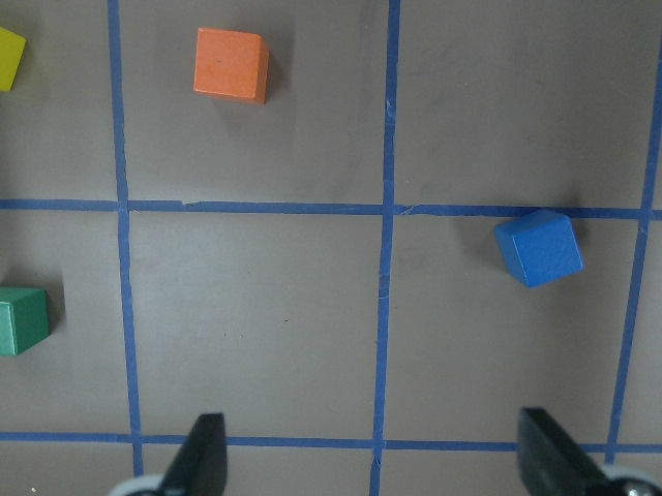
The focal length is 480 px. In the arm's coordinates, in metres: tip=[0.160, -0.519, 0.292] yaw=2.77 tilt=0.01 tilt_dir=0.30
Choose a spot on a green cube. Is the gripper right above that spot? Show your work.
Green cube: at (24, 317)
Where the gripper would land: (350, 272)
Offset right in the image ≈ -0.293 m
Offset up in the image ≈ -0.030 m
Image right, in the arm's axes = (cos(yaw), sin(yaw)) = (cos(2.77), sin(2.77)) = (-0.932, 0.363)
Image up, in the arm's axes = (-sin(yaw), cos(yaw)) = (-0.363, -0.932)
Move = offset right * image right + offset up * image up = -0.293 * (-0.932, 0.363) + (-0.030) * (-0.363, -0.932) = (0.284, -0.078) m
Target = tip + move = (0.160, -0.519) + (0.284, -0.078) = (0.444, -0.597) m
Distance to move = sqrt(0.284^2 + (-0.078)^2) = 0.295 m
Lined up (within 0.02 m)? 0.295 >= 0.02, so no
